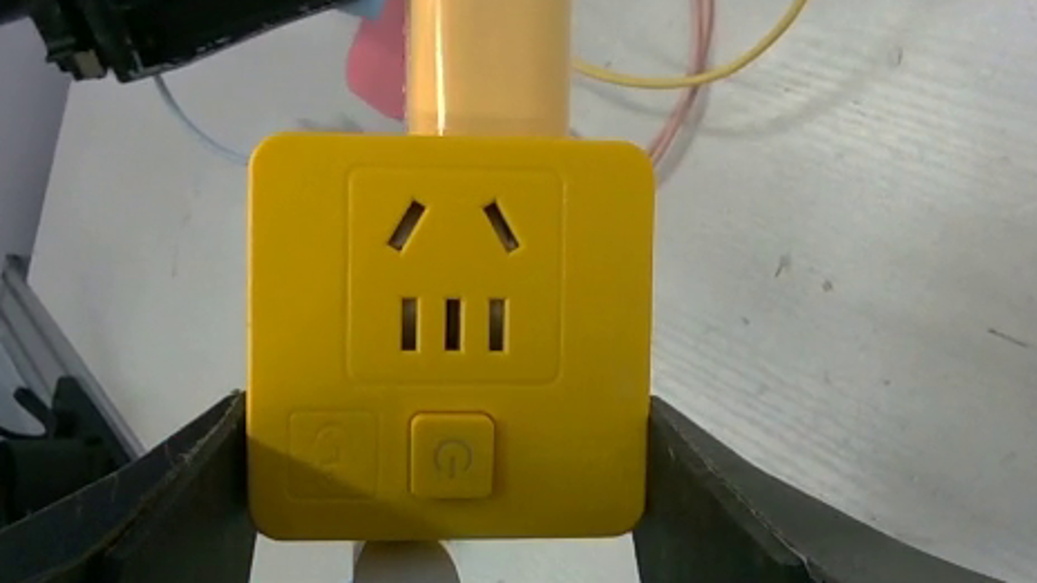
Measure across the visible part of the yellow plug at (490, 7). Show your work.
Actual size ≈ 2.5 cm
Edges: (410, 7), (568, 7)
Size in pixels = 568 - 410 = 158 px
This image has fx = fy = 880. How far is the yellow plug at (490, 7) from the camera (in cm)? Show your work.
Distance = focal length · actual size / size in pixels = 880 · 2.5 / 158 = 13.9 cm
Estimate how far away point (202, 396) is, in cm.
51.5
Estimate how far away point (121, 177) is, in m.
0.626
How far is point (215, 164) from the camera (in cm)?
52.4
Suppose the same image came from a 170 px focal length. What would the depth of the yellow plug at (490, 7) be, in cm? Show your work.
Distance = focal length · actual size / size in pixels = 170 · 2.5 / 158 = 2.7 cm
